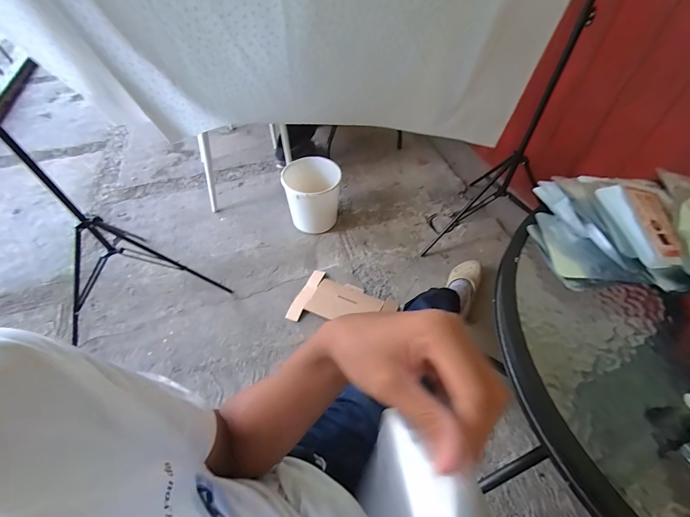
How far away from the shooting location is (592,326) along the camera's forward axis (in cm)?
40.4

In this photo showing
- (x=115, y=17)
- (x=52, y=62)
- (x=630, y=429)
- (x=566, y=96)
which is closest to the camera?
(x=630, y=429)

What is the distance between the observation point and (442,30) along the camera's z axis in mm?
893

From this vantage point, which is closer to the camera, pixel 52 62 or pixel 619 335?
pixel 619 335

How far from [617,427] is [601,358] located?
0.08m

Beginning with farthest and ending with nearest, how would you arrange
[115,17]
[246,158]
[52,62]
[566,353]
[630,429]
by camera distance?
1. [246,158]
2. [52,62]
3. [115,17]
4. [566,353]
5. [630,429]

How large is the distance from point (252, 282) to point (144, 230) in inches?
21.32

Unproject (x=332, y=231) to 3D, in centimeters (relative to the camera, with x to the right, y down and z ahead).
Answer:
(-5.6, -12.0, 143.7)

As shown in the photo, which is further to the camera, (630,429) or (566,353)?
(566,353)

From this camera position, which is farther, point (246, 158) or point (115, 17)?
point (246, 158)

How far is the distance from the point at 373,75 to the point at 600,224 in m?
0.76

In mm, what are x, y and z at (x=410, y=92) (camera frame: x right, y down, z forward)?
(208, -523, 1029)

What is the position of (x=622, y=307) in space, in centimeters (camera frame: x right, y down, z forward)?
(35.6, 6.3, 41.9)

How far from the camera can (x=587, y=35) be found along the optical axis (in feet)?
3.64

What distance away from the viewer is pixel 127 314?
116.9cm

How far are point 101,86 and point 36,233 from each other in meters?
0.93

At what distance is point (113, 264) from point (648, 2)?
6.535ft

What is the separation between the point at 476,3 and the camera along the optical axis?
85.3cm

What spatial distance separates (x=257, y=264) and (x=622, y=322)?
114.4 cm

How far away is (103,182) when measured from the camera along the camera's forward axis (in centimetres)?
155.5

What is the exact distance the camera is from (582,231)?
454 mm

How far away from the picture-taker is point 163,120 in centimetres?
98.5

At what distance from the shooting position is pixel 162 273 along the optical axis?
1.26 m
